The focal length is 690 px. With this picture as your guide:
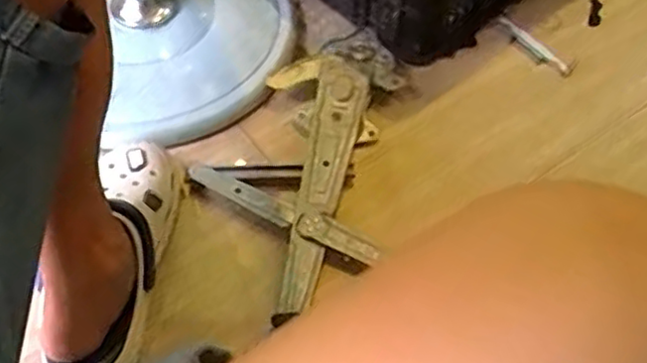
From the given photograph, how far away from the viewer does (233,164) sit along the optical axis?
0.797 metres

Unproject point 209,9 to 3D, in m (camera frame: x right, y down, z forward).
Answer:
(-0.153, -0.231, 0.923)

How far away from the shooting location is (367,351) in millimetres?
201

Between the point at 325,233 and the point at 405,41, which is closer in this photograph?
the point at 325,233

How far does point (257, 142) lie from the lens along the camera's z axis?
82.1cm

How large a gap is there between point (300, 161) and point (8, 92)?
0.407 metres

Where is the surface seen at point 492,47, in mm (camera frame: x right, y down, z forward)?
(223, -177, 903)

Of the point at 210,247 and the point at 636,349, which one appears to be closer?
the point at 636,349

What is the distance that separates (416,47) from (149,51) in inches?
13.42

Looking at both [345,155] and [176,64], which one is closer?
[345,155]

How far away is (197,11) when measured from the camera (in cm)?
92.3

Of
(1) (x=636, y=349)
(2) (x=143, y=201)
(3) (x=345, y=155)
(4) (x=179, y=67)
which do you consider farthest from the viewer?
(4) (x=179, y=67)

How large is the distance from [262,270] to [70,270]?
204 millimetres

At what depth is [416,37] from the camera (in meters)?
0.867

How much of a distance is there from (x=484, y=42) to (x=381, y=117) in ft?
0.611

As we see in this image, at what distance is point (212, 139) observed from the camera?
2.665 ft

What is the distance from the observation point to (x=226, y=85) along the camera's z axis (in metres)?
0.871

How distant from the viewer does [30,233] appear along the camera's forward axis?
0.438 m

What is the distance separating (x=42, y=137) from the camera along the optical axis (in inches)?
17.66

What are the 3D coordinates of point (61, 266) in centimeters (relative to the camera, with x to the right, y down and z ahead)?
(-22.4, 7.2, 58.5)

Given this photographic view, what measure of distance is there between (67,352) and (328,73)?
438 mm

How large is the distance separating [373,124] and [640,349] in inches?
26.25

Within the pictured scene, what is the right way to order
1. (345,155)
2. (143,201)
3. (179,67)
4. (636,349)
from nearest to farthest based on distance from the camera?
1. (636,349)
2. (143,201)
3. (345,155)
4. (179,67)
